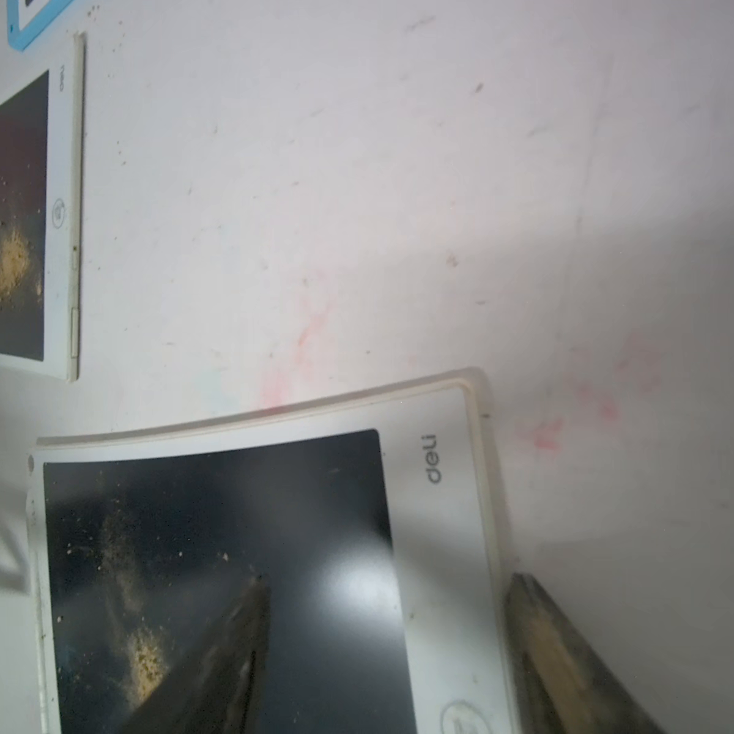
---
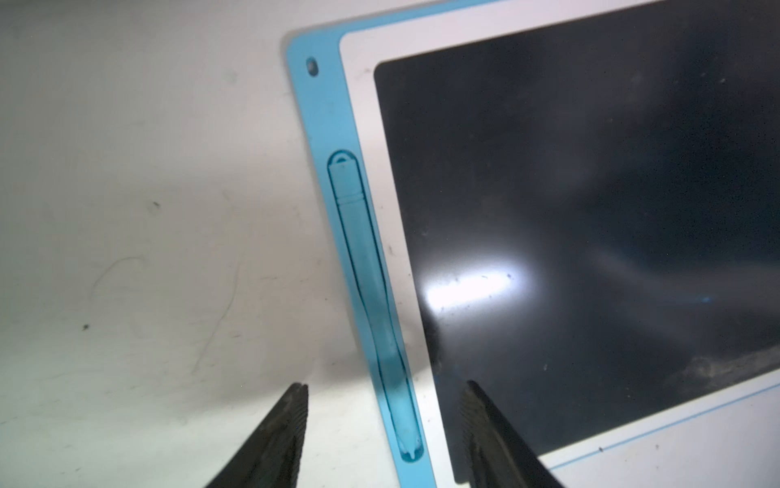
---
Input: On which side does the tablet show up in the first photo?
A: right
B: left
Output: B: left
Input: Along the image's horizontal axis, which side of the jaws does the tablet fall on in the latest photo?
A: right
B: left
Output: A: right
